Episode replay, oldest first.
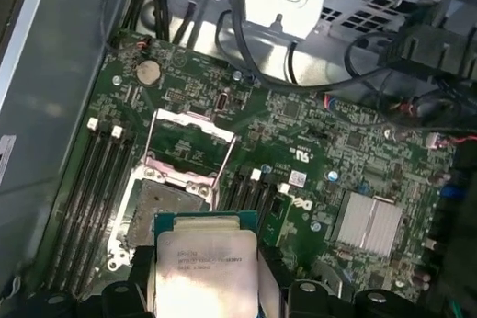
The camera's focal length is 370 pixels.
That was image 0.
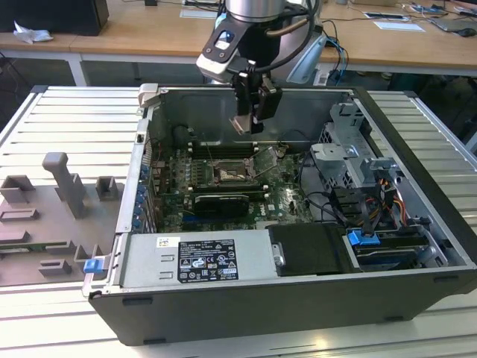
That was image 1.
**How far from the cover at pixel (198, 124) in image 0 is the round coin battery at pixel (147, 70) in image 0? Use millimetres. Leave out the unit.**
61

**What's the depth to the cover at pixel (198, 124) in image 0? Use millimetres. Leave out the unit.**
304

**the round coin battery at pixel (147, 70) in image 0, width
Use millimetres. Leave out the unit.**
20

